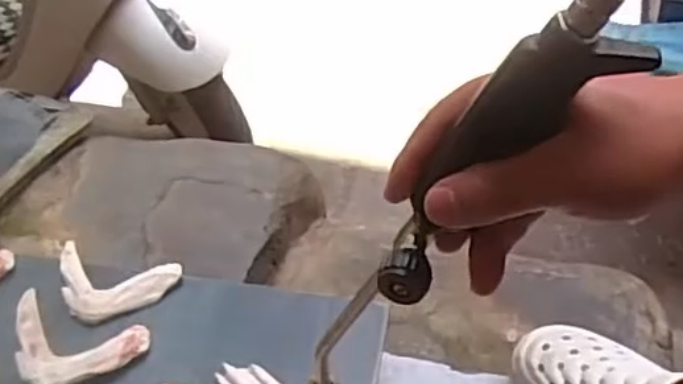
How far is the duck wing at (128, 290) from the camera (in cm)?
78.3
